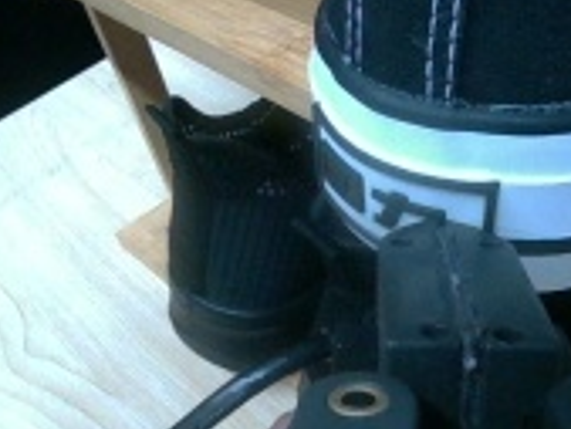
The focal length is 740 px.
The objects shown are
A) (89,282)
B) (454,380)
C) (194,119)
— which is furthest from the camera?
(89,282)

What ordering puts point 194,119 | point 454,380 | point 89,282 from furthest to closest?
point 89,282 → point 194,119 → point 454,380

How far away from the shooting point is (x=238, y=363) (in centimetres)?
31.9

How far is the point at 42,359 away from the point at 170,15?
0.231 meters

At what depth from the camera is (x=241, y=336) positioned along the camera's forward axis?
30.9 cm

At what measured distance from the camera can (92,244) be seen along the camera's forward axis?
1.408 ft

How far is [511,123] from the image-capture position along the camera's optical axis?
9.3 centimetres

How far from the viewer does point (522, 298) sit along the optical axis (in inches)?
3.31

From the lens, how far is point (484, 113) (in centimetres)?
9.5

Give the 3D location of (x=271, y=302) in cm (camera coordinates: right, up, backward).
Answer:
(-0.5, -3.6, -30.4)

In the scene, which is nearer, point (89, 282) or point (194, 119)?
point (194, 119)

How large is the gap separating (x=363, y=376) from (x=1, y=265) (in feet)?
1.284

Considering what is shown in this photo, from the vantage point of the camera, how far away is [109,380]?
360mm

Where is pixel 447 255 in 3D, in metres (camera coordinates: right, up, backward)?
(0.022, -0.005, -0.097)

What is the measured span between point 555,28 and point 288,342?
236 millimetres

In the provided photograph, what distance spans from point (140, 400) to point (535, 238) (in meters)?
0.279

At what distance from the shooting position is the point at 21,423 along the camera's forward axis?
0.352m

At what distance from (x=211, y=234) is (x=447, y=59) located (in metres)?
0.208

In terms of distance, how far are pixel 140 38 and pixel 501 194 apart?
0.941 ft

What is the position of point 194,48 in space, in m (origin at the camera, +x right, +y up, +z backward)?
(-0.023, 0.043, -0.199)

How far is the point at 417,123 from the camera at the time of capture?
0.102 metres
